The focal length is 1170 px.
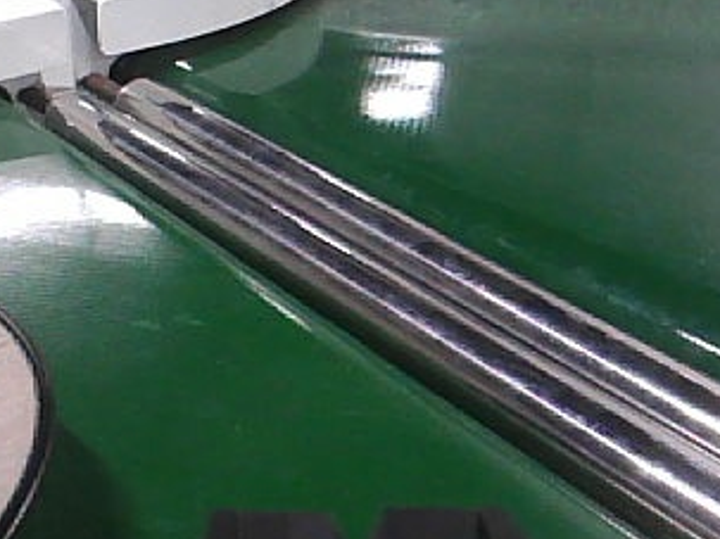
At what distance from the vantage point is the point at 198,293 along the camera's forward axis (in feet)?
1.448

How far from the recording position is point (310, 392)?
38.5 cm

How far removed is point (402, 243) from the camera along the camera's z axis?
490 millimetres

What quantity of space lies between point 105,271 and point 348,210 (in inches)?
4.47

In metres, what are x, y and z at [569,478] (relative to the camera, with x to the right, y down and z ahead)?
(0.067, 0.067, 0.377)

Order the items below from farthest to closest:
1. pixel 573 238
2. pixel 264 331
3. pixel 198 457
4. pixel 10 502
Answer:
pixel 573 238 → pixel 264 331 → pixel 198 457 → pixel 10 502

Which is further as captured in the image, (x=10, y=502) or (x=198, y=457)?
(x=198, y=457)

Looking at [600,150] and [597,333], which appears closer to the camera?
[597,333]

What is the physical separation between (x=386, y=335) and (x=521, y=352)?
5.0 centimetres

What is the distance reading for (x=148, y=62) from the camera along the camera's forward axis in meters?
0.698

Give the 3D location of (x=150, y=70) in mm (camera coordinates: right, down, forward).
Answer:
(-121, -116, 688)

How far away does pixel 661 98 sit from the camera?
64.6 cm

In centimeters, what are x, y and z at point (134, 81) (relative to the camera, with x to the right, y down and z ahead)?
(-12.8, -10.6, 67.0)

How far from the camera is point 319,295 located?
458 mm

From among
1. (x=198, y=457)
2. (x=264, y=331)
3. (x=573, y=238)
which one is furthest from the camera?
(x=573, y=238)

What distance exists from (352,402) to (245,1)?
41.1cm

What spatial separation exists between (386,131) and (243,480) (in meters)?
0.293

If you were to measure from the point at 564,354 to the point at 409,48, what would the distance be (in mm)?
341

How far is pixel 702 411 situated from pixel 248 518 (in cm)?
31.0

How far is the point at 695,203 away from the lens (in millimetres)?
535

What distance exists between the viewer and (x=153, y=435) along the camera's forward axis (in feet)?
1.190

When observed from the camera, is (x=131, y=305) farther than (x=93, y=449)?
Yes

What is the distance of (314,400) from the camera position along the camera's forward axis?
38.1 cm
